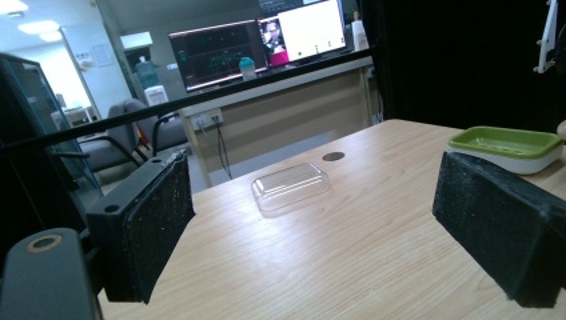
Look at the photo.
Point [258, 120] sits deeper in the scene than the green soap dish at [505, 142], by 3 ft.
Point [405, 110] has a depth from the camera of 4 ft.
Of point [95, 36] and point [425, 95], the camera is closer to point [425, 95].
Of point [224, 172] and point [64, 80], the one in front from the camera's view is point [224, 172].
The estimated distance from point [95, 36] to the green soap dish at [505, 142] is 13 ft.
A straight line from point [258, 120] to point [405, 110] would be 2 ft long.
